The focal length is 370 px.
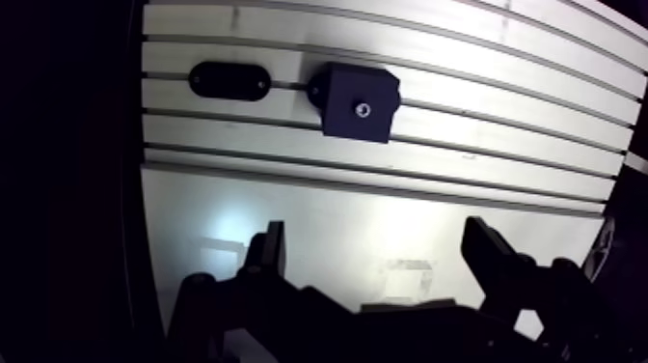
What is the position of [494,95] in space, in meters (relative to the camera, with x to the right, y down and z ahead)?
(0.251, -0.123, 0.450)

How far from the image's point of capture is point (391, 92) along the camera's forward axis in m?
0.384

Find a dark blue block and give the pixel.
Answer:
[357, 100]

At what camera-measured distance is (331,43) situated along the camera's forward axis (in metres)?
0.427

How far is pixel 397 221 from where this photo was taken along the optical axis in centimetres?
52.7

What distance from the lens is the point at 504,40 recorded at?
41.6 cm

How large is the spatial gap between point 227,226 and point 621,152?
27.36 inches

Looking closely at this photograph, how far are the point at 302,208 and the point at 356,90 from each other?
0.196 meters

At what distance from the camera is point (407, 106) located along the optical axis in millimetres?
462

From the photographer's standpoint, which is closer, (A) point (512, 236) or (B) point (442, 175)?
(B) point (442, 175)

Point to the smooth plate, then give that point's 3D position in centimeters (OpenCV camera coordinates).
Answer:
[318,212], at (1.2, 3.8, 51.9)

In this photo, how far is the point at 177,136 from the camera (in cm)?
47.9

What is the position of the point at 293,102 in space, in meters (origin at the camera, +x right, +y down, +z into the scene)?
(-0.021, -0.104, 0.460)

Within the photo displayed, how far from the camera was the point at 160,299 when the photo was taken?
59.4cm

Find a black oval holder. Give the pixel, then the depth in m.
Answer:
(229, 80), 0.432 m

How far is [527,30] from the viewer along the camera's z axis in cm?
40.7

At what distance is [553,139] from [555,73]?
104 millimetres

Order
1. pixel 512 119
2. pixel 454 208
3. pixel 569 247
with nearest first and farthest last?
pixel 512 119 < pixel 454 208 < pixel 569 247

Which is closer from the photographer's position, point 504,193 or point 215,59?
point 215,59

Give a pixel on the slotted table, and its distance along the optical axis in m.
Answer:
(500, 145), 0.483 m

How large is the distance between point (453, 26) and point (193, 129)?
366 mm
